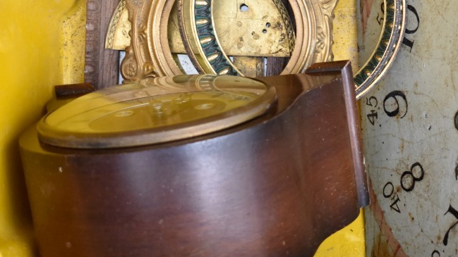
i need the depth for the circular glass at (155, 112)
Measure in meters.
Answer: It's roughly 0.631 meters from the lens.
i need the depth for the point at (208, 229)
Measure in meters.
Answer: It's roughly 0.591 meters from the lens.
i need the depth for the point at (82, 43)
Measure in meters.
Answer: It's roughly 0.795 meters from the lens.
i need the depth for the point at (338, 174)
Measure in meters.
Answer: It's roughly 0.689 meters from the lens.
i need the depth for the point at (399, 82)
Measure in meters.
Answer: It's roughly 0.789 meters from the lens.
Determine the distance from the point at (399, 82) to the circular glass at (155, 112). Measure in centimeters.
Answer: Estimated: 22.6 centimeters.
